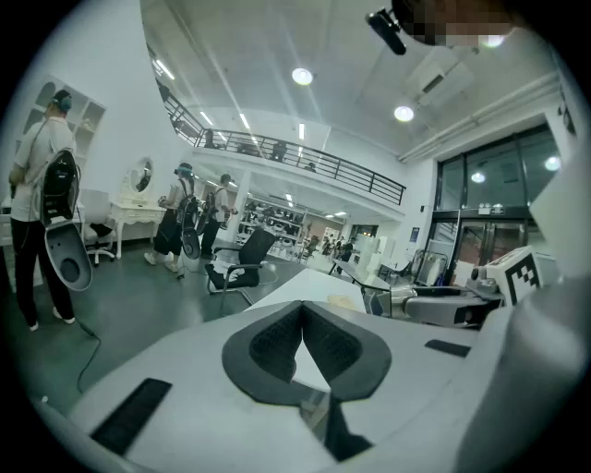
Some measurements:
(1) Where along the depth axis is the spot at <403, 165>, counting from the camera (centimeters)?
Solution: 379.7 centimeters
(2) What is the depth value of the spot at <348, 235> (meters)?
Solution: 4.981 meters
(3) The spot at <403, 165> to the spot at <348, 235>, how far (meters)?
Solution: 3.144 meters
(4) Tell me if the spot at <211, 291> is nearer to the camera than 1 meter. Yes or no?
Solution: No
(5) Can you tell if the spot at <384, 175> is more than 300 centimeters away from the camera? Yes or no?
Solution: Yes
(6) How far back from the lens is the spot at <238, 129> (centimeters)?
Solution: 368.2 centimeters
